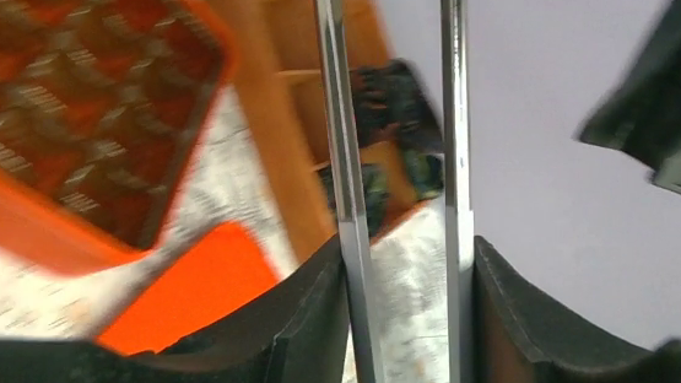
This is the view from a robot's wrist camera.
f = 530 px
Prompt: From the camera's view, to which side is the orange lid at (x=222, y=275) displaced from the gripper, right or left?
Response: Left.

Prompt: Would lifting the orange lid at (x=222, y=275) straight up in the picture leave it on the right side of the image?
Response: No.

